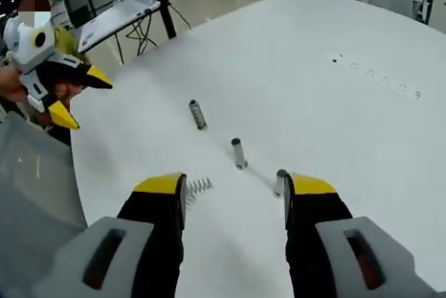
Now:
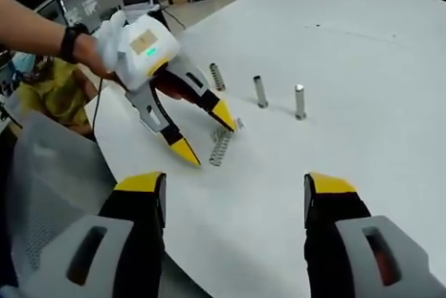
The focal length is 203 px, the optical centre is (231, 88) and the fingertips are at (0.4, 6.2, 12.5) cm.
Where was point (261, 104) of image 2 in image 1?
[239, 165]
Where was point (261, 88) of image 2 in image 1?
[240, 151]
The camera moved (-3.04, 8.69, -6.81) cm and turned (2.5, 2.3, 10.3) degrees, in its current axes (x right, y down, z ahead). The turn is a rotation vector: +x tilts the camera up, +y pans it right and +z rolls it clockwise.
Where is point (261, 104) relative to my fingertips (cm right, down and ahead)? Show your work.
Same point in image 1: (239, 165)
Lens distortion: small
Without the rotation = (239, 165) rotated by (-2.5, -2.3, -10.3) degrees = (246, 173)
Disparity in y = 173 - 104 = 69 px
Pixels from centre = 173 - 88 = 85 px
Depth = (focal length * move down - pixels from centre * move ahead) / disparity = (203 * 8.69 - 85 * (-6.81)) / 69 = (1764.07 - (-578.85)) / 69 = 2342.92 / 69 = 34.0 cm
Right of the camera: about 5.1 cm
Down from the camera: about 2.8 cm
Offset = (right, down, depth) - fingertips = (5.1, 2.8, 34.0) - (0.4, 6.2, 12.5) = (4.7, -3.4, 21.5) cm
Is that point where the fingertips would close? no
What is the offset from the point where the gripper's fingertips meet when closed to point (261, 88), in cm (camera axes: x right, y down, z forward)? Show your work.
Same point in image 1: (240, 151)
Lens distortion: small
Without the rotation = (240, 151) rotated by (-2.5, -2.3, -10.3) degrees = (244, 159)
Disparity in y = 159 - 88 = 71 px
Pixels from centre = 159 - 88 = 71 px
Depth = (focal length * move down - pixels from centre * move ahead) / disparity = (203 * 8.69 - 71 * (-6.81)) / 71 = (1764.07 - (-483.51)) / 71 = 2247.58 / 71 = 31.7 cm
Right of the camera = (x - centre x) * depth / focal length = (261 - 231) * 31.7 / 203 = 4.7 cm
Down from the camera = (y - centre y) * depth / focal length = (88 - 88) * 31.7 / 203 = 0.0 cm
Offset = (right, down, depth) - fingertips = (4.7, 0.0, 31.7) - (0.4, 6.2, 12.5) = (4.3, -6.2, 19.2) cm
Is that point where the fingertips would close? no
